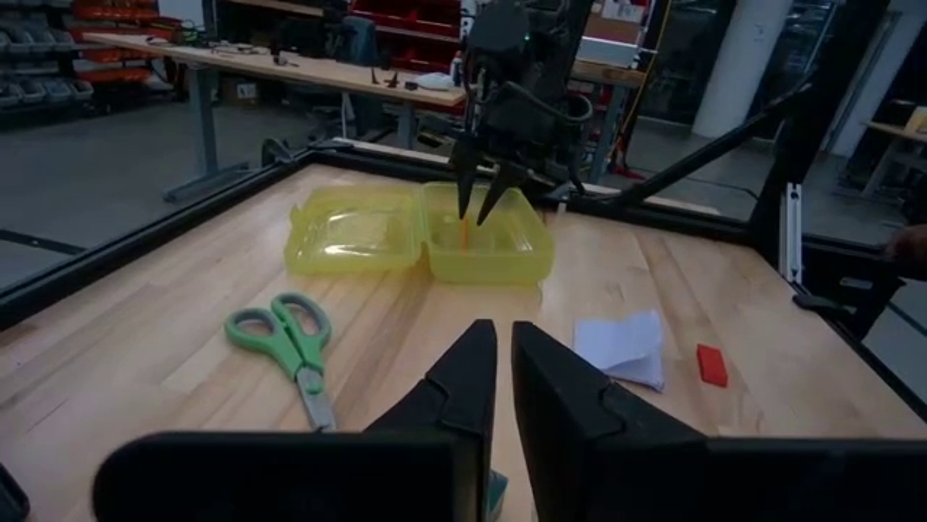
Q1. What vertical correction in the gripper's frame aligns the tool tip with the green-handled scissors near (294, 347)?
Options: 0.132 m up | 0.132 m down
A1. 0.132 m down

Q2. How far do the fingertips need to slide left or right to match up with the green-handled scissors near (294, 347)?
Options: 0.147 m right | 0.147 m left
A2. 0.147 m left

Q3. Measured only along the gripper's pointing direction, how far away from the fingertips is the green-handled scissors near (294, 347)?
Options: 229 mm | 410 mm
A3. 229 mm

